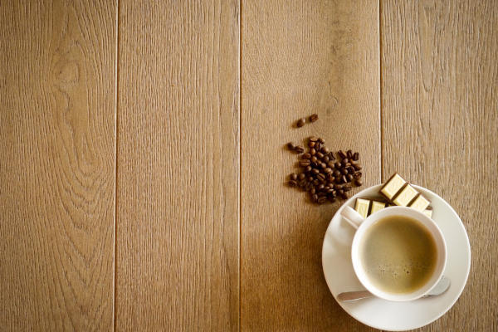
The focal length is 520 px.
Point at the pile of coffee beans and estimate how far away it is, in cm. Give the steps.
Location: (325, 171)
Endpoints: (287, 146), (361, 184)
Size in the image = √((361 - 287)² + (184 - 146)²) = 83 px
Real size ≈ 9.2 cm
Distance = focal length × real size / size in the image = 520 × 9.2 / 83 = 57.6 cm
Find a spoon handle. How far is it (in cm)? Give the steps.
Location: (353, 295)
Endpoints: (337, 297), (372, 294)
Size in the image = √((372 - 337)² + (297 - 294)²) = 35 px
Real size ≈ 3.6 cm
Distance = focal length × real size / size in the image = 520 × 3.6 / 35 = 53.5 cm
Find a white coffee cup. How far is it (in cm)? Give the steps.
Location: (374, 219)
Endpoints: (341, 211), (439, 279)
Size in the image = √((439 - 341)² + (279 - 211)²) = 119 px
Real size ≈ 11.7 cm
Distance = focal length × real size / size in the image = 520 × 11.7 / 119 = 51.1 cm
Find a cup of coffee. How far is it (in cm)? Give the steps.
Location: (397, 252)
Endpoints: (343, 209), (436, 283)
Size in the image = √((436 - 343)² + (283 - 209)²) = 119 px
Real size ≈ 12.0 cm
Distance = focal length × real size / size in the image = 520 × 12.0 / 119 = 52.4 cm
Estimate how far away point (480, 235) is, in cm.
57.1
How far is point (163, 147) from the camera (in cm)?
57.9
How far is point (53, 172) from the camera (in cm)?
58.1
